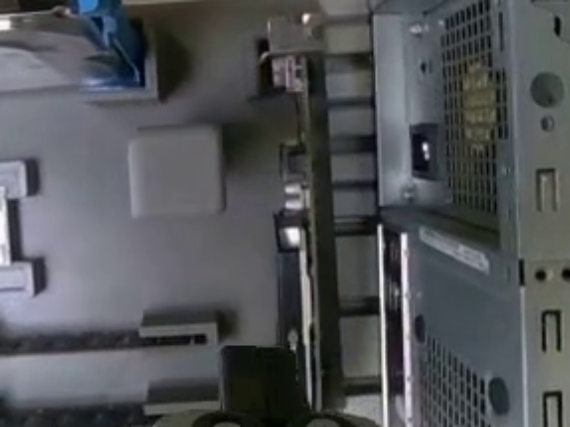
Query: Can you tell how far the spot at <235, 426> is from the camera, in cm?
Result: 12.0 cm or so.
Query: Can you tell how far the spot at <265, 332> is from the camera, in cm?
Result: The depth is 37.7 cm.
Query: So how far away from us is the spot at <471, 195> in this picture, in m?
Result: 0.296 m from the camera.
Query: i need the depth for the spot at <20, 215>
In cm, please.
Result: About 36.1 cm.
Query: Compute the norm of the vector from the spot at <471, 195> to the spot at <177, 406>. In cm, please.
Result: ~17.1 cm
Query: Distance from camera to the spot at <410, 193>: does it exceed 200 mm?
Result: Yes.
